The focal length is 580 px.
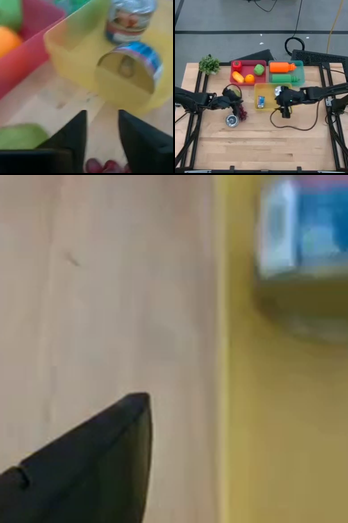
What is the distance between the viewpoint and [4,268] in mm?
267

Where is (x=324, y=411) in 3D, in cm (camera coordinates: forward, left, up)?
(24.6, -6.5, -2.7)

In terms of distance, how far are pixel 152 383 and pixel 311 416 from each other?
0.228 feet

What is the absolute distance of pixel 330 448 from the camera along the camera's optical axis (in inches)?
9.47

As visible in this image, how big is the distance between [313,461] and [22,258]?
157mm

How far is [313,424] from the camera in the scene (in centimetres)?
24.4

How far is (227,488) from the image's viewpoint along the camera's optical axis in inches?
9.30

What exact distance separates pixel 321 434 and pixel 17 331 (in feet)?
0.455

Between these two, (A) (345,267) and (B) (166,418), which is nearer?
(A) (345,267)

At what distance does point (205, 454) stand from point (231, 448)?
1.1 centimetres

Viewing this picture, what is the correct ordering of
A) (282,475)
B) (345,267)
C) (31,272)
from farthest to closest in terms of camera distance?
(31,272), (282,475), (345,267)

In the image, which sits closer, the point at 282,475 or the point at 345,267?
the point at 345,267

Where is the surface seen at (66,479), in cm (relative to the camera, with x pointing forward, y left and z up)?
(7.3, 1.3, -1.6)

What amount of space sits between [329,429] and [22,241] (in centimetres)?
16.2

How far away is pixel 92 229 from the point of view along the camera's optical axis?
0.896ft

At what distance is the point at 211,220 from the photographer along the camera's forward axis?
276mm

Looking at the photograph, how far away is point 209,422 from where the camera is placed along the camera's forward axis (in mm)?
245

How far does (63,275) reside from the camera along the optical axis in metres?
0.266

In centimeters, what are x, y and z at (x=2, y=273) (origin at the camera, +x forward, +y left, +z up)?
(26.6, 7.6, 3.4)

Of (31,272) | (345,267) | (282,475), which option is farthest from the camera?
(31,272)

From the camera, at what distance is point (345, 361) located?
0.252m
